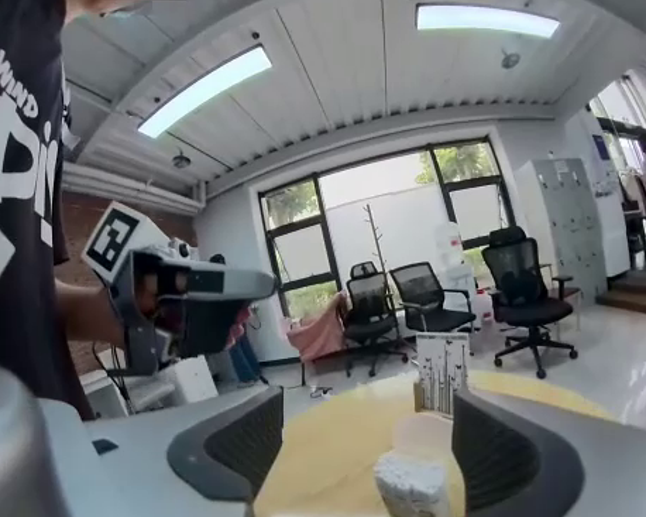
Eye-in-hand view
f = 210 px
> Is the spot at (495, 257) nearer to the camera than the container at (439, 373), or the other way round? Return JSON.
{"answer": "container at (439, 373)"}
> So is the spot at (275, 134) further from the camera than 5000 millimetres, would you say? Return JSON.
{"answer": false}
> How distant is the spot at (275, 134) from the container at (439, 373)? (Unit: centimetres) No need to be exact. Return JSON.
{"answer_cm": 303}
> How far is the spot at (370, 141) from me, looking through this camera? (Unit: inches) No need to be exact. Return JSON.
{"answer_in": 105}
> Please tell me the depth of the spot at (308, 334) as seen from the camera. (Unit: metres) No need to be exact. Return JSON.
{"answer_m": 2.08}
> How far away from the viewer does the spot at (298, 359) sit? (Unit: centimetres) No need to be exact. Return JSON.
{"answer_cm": 278}
